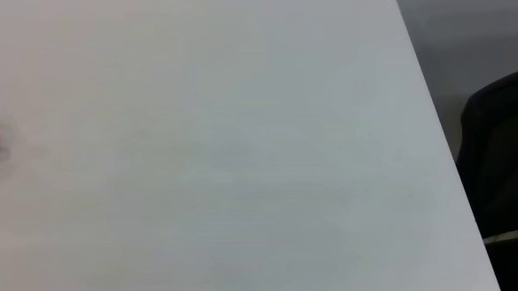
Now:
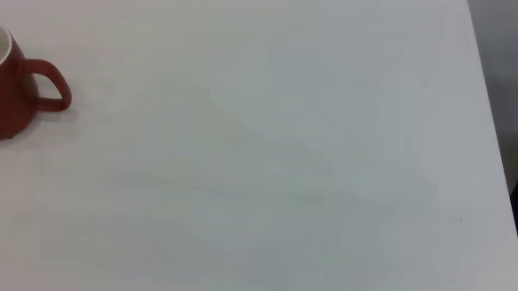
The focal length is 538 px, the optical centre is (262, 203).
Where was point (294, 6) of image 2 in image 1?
[215, 6]
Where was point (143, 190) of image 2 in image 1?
[90, 217]
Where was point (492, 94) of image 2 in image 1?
[424, 62]
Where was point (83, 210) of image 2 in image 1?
[31, 249]
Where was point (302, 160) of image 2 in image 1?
[248, 159]
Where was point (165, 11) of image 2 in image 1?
[84, 30]
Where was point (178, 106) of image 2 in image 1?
[113, 126]
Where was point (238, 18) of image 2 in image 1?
[160, 26]
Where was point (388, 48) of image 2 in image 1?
[314, 34]
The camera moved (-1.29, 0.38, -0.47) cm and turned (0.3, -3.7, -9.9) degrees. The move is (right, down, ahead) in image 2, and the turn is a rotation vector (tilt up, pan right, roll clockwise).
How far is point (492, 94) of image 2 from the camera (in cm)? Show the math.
Match in image 1: (424, 62)
Lens distortion: small
With the camera's turn undone = (424, 62) rotated by (-0.3, 3.7, 9.9) degrees = (485, 95)
Disparity in x = 485 - 492 = -7 px, too small to triangulate
Depth ≈ 97.6 cm
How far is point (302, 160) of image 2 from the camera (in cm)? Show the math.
Match in image 1: (248, 159)
Lens distortion: small
With the camera's turn undone = (248, 159) rotated by (-0.3, 3.7, 9.9) degrees = (290, 163)
Disparity in x = 290 - 302 = -12 px
Pixels from centre = 290 - 262 = 28 px
Depth = (focal length × move right - pixels from centre × move ahead) / disparity = (538 × (-1.29) - 28 × (-0.47)) / (-12) = (-694.02 - (-13.16)) / (-12) = -680.86 / (-12) = 56.7 cm
